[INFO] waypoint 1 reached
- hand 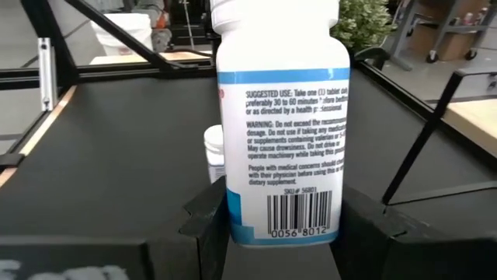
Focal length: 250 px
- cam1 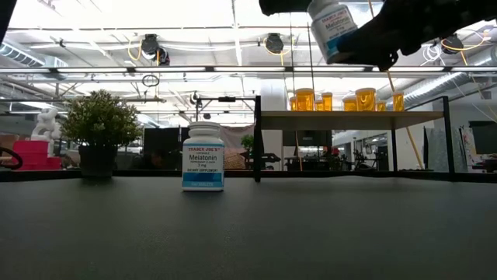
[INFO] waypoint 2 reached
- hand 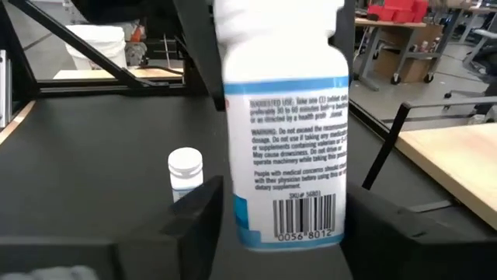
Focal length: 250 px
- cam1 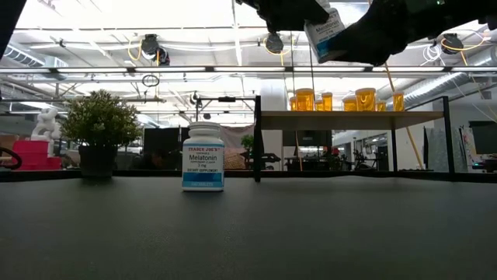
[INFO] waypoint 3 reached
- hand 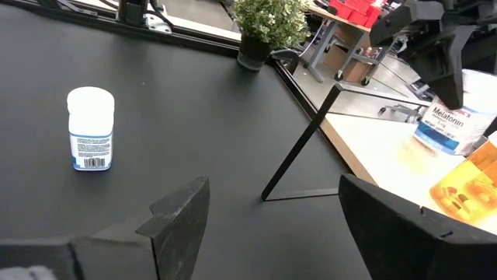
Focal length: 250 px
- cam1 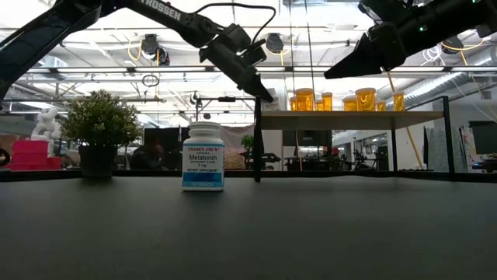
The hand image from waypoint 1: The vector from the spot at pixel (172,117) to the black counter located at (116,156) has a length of 13 centimeters.
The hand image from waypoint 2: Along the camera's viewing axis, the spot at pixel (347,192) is 8 centimeters out.
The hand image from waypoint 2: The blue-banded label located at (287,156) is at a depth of 8 centimeters.
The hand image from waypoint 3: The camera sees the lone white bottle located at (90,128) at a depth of 24 centimeters.
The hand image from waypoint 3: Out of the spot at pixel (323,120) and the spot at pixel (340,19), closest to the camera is the spot at pixel (323,120).
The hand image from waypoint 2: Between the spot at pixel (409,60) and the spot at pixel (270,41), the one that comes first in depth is the spot at pixel (270,41).
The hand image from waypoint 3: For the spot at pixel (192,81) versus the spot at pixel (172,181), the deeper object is the spot at pixel (192,81).
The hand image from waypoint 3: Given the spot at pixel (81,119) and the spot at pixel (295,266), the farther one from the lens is the spot at pixel (295,266).
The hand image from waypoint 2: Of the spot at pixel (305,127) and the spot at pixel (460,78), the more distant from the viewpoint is the spot at pixel (460,78).
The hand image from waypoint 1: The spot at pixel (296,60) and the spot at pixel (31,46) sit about 438 centimeters from each other.
